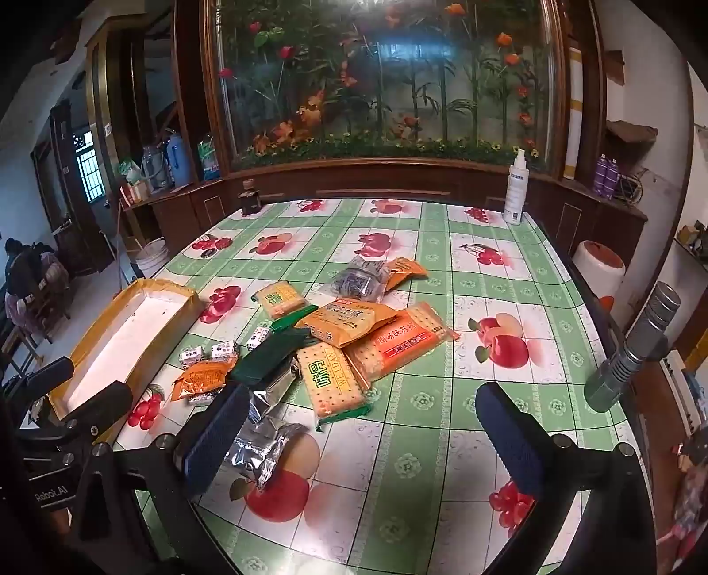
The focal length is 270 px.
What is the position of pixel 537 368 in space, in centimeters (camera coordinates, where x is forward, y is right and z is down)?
(25.7, 20.0, 7.2)

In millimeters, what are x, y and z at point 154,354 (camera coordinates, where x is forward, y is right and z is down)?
(275, -269, 65)

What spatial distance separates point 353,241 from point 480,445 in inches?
15.76

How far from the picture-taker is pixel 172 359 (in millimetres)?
302

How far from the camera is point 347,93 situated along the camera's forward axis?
1015mm

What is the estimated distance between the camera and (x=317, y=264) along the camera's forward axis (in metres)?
0.445

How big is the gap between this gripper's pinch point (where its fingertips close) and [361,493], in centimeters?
12.9

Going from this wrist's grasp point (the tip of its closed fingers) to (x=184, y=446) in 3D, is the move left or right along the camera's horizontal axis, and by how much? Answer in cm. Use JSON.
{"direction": "left", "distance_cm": 5.3}

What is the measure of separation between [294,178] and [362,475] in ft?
4.591

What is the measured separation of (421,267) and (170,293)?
416mm

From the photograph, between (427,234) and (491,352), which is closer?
(491,352)

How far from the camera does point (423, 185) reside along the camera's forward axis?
46.89 inches

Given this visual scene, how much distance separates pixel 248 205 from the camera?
0.665 m

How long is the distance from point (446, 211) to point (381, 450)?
21.22 inches

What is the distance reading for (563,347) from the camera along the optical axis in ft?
0.895

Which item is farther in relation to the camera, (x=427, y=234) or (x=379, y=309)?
(x=427, y=234)

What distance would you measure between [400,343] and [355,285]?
0.098 meters

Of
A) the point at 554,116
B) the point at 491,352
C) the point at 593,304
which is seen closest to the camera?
the point at 491,352

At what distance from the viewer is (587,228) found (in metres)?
0.966

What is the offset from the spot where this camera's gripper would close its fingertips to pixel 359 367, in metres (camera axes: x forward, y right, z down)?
(0.138, -0.003, 0.026)

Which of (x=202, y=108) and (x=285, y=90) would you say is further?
(x=202, y=108)

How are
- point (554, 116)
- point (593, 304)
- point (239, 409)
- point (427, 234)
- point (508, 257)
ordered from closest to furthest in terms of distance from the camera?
point (239, 409) < point (593, 304) < point (508, 257) < point (427, 234) < point (554, 116)

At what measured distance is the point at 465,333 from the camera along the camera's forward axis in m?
0.306

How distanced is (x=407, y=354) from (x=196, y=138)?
1.774 m

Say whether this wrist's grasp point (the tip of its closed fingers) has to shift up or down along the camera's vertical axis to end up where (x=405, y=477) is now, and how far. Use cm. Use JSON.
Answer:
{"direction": "down", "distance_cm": 10.7}

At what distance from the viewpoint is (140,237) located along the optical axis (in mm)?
1638

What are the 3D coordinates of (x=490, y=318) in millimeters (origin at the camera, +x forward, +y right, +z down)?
(322, 166, 18)
